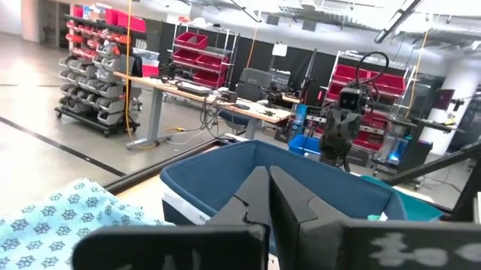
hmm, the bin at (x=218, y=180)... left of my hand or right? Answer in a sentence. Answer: The answer is left.
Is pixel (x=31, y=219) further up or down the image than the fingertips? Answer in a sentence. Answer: Pixel (x=31, y=219) is further down in the image.
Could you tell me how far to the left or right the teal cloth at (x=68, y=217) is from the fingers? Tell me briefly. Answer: Looks like 168 mm left.
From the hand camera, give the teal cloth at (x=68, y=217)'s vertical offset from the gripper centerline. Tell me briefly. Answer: Should be 88 mm down.
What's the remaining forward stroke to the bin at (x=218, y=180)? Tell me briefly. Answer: About 257 mm, forward only.
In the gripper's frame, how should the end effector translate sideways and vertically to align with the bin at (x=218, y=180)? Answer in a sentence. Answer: Shift 51 mm left and 149 mm down.
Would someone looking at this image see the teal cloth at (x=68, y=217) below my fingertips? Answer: Yes.
